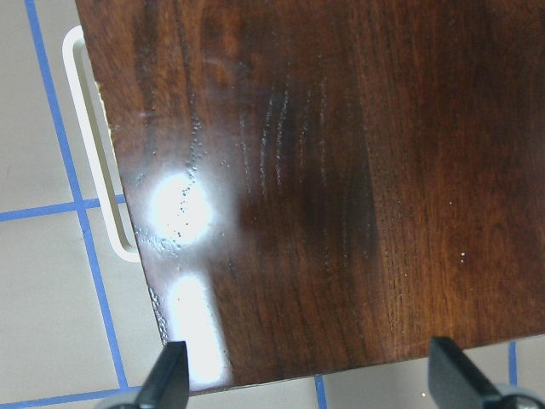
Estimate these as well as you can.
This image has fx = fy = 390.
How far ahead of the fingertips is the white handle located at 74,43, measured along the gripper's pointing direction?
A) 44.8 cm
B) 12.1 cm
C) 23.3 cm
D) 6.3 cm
B

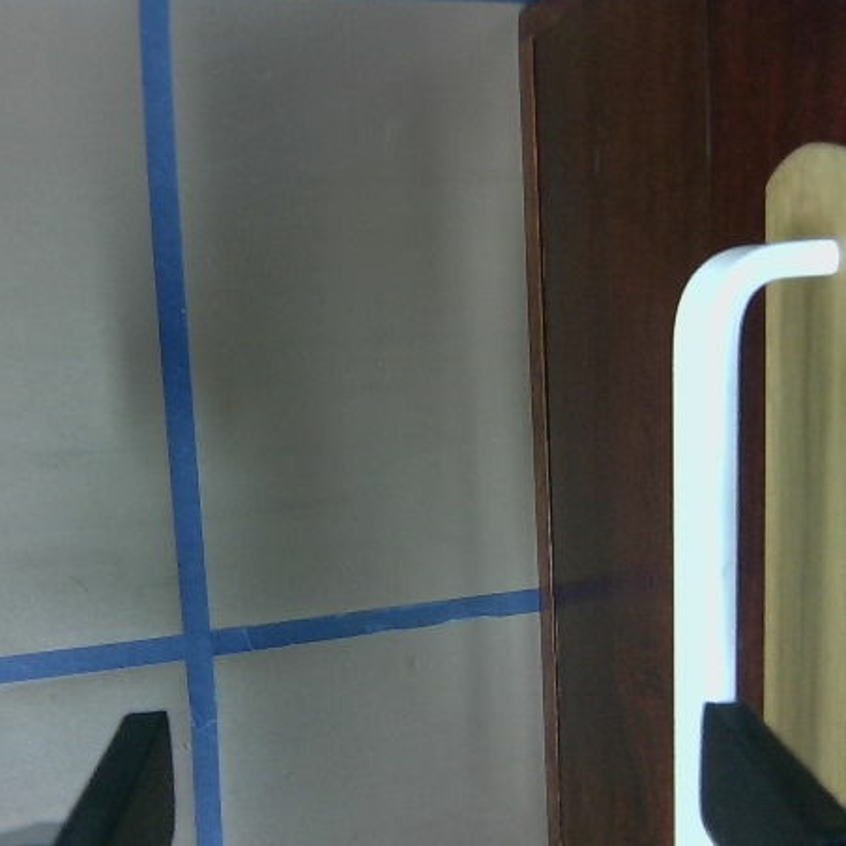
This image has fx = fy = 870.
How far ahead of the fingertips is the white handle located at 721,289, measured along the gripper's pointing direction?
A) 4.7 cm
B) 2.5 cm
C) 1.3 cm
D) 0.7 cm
B

